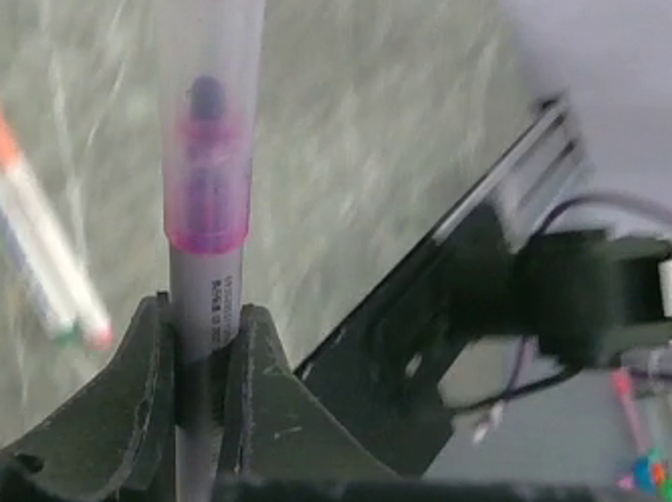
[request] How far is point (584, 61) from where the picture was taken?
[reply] ~29.5 inches.
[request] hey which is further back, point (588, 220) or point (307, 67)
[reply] Point (588, 220).
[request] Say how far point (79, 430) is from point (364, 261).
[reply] ~17.4 inches.
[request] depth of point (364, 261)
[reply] ~20.5 inches.
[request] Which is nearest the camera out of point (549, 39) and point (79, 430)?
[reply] Point (79, 430).
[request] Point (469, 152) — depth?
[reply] ~25.2 inches.
